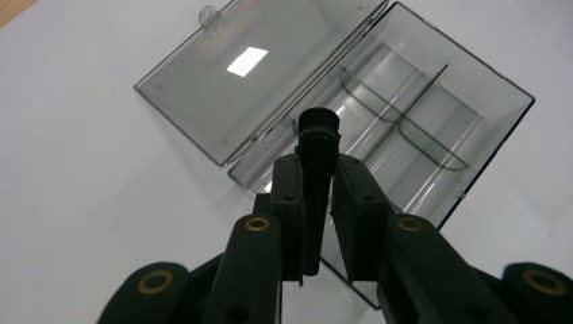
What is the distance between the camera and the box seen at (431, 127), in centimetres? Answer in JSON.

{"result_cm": 24.2}

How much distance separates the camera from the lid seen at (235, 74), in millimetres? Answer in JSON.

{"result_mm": 253}

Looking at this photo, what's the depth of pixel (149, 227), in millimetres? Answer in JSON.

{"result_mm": 221}

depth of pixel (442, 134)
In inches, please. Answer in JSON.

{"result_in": 9.5}

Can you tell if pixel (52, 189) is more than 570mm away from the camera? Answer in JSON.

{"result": false}

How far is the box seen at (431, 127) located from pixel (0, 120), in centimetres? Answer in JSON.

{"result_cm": 35.7}

